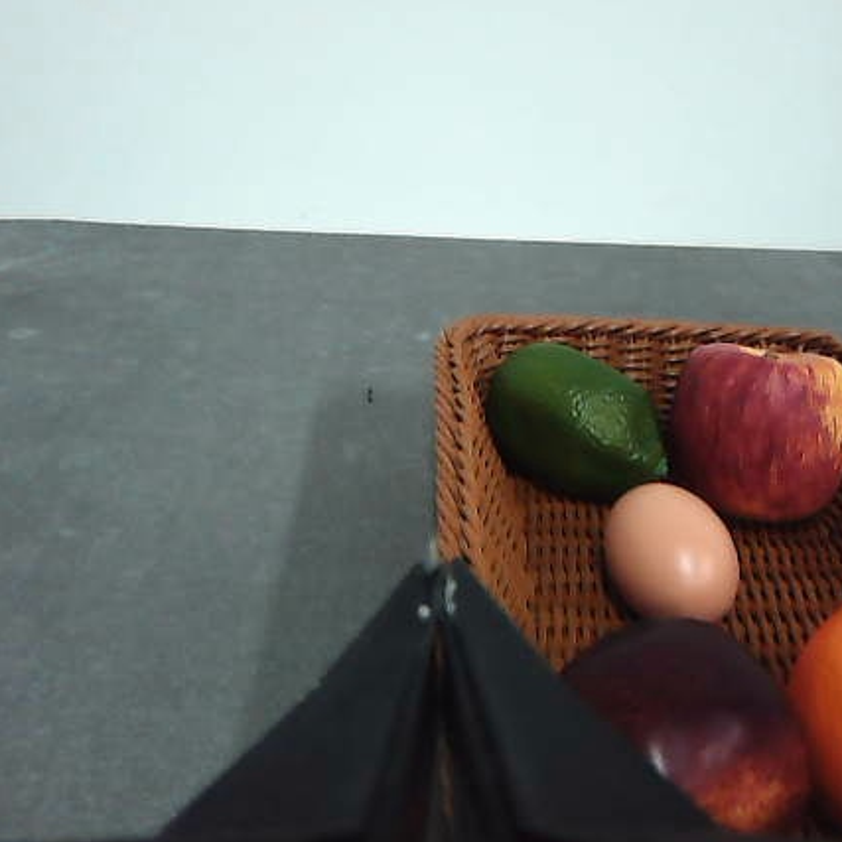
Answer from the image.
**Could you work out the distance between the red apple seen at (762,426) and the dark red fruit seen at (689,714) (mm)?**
160 millimeters

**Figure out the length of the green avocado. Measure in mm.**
81 millimeters

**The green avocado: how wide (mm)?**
57 millimeters

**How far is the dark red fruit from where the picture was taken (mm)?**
209 millimeters

